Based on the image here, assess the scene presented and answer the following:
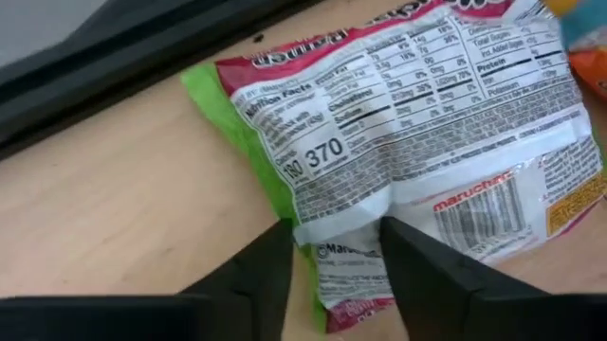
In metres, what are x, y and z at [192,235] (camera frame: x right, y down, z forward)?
(-0.044, 0.024, 0.117)

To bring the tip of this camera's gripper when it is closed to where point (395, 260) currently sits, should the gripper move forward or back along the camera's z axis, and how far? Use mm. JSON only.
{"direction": "back", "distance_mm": 18}

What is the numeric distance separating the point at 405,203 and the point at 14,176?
0.454 ft

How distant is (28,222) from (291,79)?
0.107 metres

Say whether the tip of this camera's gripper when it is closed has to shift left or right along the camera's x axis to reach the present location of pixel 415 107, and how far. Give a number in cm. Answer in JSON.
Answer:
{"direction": "right", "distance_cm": 2.2}

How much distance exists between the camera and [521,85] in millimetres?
96

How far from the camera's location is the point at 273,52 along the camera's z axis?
0.104m

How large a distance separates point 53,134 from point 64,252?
4.5 centimetres

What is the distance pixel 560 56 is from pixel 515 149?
3.8 cm

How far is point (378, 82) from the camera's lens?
0.299 ft

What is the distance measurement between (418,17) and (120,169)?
120 mm

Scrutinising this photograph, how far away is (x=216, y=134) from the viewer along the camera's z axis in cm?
12.6

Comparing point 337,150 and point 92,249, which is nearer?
point 337,150

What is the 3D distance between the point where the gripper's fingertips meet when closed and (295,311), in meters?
0.037

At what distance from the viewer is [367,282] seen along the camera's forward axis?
0.102 metres

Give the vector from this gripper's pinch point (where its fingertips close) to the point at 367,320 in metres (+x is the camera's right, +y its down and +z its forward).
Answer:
(0.014, 0.039, 0.011)

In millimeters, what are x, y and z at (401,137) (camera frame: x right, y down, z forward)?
(28, -10, 89)

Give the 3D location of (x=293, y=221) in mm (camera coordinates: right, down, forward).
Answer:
(-4, 15, 99)

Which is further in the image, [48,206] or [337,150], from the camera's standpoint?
[48,206]

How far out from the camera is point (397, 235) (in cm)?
8.9

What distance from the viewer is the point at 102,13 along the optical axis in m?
0.110

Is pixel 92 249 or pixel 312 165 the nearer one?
pixel 312 165

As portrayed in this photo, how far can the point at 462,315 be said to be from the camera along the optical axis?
0.059 m

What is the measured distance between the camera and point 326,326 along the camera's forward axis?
11.1 centimetres

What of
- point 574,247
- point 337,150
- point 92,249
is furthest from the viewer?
point 574,247

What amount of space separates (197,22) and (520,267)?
6.88 inches

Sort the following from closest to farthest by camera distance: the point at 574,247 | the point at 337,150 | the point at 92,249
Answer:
the point at 337,150
the point at 92,249
the point at 574,247
